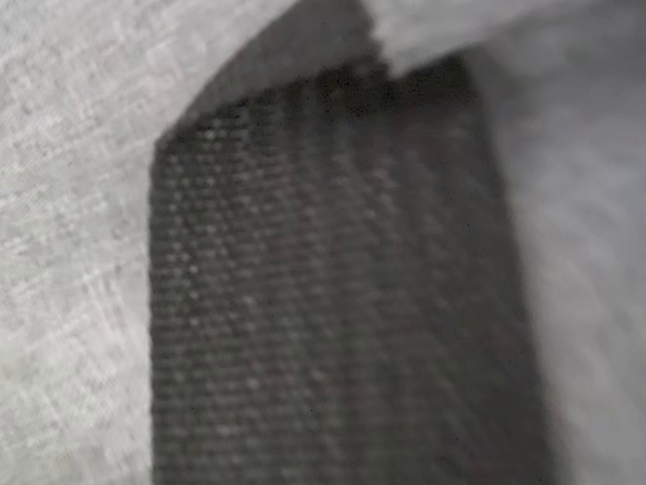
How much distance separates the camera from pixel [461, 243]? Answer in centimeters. 6.9 centimeters
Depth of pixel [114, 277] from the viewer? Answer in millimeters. 80 millimeters
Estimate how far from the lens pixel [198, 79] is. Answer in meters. 0.077 meters
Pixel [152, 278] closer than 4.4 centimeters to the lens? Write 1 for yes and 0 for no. 0
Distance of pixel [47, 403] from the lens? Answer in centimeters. 8.1 centimeters
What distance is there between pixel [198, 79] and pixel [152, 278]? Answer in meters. 0.029 meters
